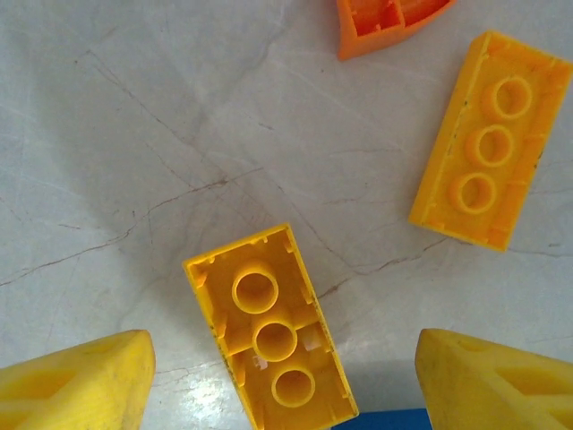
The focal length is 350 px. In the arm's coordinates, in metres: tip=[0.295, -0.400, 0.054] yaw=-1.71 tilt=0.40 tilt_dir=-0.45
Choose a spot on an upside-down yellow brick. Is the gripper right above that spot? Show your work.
Upside-down yellow brick: at (269, 331)
Going straight down, the gripper lands at: (279, 331)
Offset right in the image: about -0.003 m
Offset up in the image: about -0.003 m
Image right, in the arm's axes = (cos(yaw), sin(yaw)) = (cos(-1.71), sin(-1.71)) = (-0.139, -0.990)
Image up, in the arm's axes = (-sin(yaw), cos(yaw)) = (0.990, -0.139)
Move = offset right * image right + offset up * image up = -0.003 * (-0.139, -0.990) + (-0.003) * (0.990, -0.139) = (-0.003, 0.003) m
New position = tip + move = (0.295, -0.400) + (-0.003, 0.003) = (0.292, -0.397) m
Distance to move = sqrt((-0.003)^2 + 0.003^2) = 0.004 m
Lined up (within 0.02 m)? 0.004 < 0.02, so yes
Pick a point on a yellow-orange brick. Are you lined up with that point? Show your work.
Yellow-orange brick: at (492, 139)
Going straight down, the gripper lands at: (279, 331)
Offset right in the image: about 0.072 m
Offset up in the image: about 0.058 m
Image right, in the arm's axes = (cos(yaw), sin(yaw)) = (cos(-1.71), sin(-1.71)) = (-0.139, -0.990)
Image up, in the arm's axes = (-sin(yaw), cos(yaw)) = (0.990, -0.139)
Move = offset right * image right + offset up * image up = 0.072 * (-0.139, -0.990) + 0.058 * (0.990, -0.139) = (0.047, -0.079) m
New position = tip + move = (0.295, -0.400) + (0.047, -0.079) = (0.342, -0.479) m
Distance to move = sqrt(0.047^2 + (-0.079)^2) = 0.092 m
Lined up (within 0.02 m)? 0.092 >= 0.02, so no
